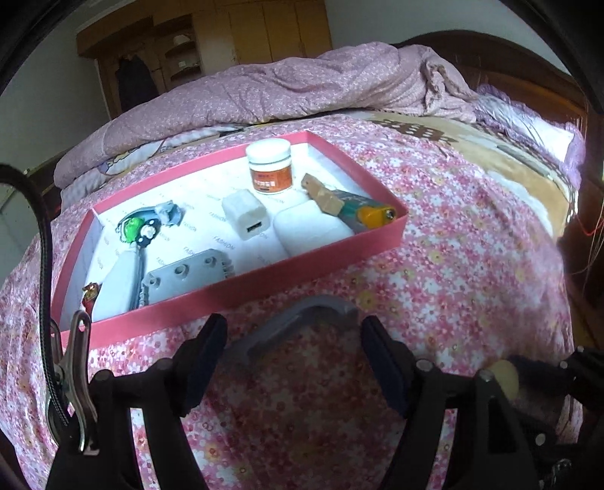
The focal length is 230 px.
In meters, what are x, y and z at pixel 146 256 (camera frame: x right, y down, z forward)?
(-0.127, -0.001, 0.174)

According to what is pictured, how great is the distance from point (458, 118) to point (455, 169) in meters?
0.790

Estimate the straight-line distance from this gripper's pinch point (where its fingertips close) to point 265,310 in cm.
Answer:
1.8

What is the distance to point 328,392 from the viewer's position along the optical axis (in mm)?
104

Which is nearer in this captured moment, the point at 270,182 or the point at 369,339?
the point at 369,339

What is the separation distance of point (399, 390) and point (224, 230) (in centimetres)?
16.7

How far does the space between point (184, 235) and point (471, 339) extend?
0.234m

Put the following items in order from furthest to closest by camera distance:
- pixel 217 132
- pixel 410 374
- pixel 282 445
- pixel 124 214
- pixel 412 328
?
pixel 217 132 > pixel 124 214 > pixel 412 328 > pixel 282 445 > pixel 410 374

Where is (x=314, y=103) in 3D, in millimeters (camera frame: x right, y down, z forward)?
(64, -448, 559)

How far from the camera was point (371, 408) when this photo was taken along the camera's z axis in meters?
0.095

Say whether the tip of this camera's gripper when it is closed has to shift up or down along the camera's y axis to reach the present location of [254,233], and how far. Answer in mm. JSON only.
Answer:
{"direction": "up", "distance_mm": 54}

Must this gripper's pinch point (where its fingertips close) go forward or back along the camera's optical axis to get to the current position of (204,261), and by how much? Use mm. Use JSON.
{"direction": "forward", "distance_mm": 25}

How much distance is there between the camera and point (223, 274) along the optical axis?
0.489ft

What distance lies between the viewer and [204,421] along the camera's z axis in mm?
95

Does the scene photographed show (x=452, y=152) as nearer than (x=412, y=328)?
No

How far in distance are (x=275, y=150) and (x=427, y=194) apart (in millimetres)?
147

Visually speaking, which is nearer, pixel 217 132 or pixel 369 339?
pixel 369 339

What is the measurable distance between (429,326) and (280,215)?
0.125 meters

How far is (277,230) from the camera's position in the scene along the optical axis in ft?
0.539

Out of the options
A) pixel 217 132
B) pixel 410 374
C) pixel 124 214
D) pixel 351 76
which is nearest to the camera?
pixel 410 374

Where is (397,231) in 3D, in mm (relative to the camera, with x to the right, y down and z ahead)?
(71, -18, 144)

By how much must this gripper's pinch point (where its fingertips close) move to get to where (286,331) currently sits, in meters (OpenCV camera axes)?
(-0.003, 0.006, -0.009)

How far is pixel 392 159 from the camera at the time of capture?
216mm

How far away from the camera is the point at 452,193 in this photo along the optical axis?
0.181m

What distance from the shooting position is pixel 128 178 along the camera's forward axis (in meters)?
0.366

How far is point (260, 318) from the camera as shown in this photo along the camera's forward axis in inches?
5.29

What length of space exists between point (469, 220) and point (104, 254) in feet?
1.178
